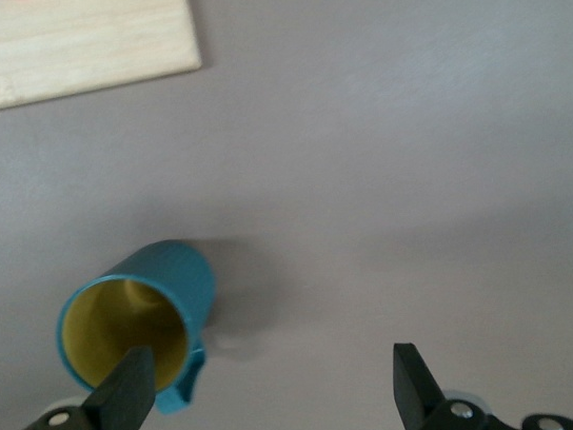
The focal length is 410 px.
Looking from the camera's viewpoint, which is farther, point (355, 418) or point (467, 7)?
point (355, 418)

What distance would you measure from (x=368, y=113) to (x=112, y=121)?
19.8 cm

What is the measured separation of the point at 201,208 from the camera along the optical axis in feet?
1.07

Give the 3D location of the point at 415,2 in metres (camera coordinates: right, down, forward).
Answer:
(0.098, -0.161, 0.300)

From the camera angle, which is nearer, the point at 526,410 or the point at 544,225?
the point at 544,225

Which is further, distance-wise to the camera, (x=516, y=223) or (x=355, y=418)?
(x=355, y=418)

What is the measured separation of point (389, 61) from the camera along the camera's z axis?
0.31m

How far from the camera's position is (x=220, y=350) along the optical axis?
1.144 feet

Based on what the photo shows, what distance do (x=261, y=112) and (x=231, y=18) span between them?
73 millimetres

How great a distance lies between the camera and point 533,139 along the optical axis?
0.32 m

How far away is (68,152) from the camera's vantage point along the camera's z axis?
1.048 feet

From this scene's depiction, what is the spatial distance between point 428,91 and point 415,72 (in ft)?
0.06

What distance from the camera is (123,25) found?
0.942ft

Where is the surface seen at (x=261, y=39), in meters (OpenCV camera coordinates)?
(-0.019, -0.133, 0.305)

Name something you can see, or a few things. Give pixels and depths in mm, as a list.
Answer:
- cup [140,320]: 328 mm

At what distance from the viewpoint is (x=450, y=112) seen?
314 mm

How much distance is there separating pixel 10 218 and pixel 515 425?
46.5cm

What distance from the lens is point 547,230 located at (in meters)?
0.33
